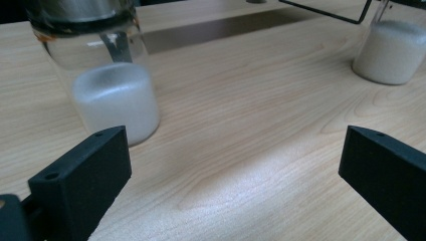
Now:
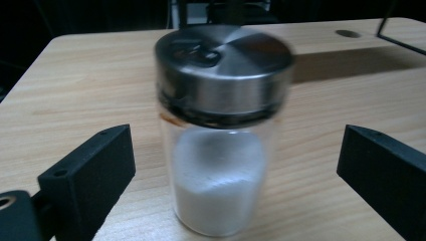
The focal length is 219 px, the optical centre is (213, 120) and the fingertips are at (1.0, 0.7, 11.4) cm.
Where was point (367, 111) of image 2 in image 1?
[258, 53]
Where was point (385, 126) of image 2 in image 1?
[269, 61]
